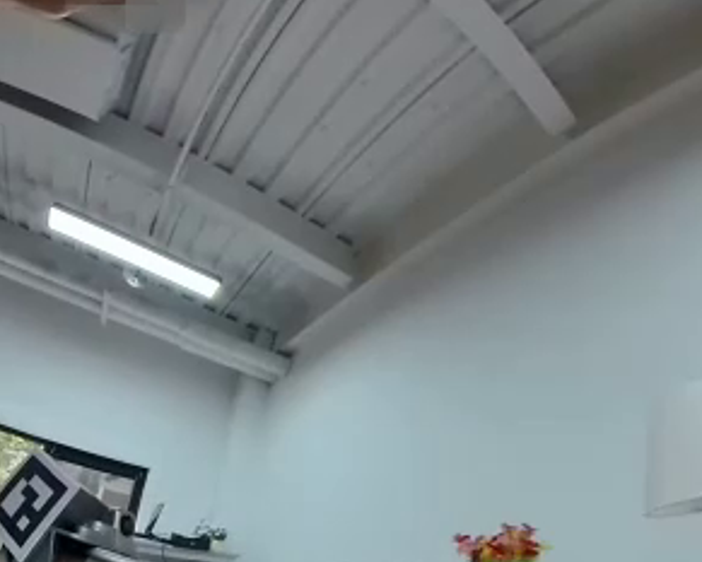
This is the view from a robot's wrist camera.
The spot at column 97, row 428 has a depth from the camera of 2.78 m.
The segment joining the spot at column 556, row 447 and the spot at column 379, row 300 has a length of 1.63 m.
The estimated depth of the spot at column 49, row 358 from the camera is 2.80 m.
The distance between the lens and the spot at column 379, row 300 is 2.57 m.
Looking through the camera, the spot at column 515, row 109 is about 1.92 m away.
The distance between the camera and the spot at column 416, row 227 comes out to 2.39 m.
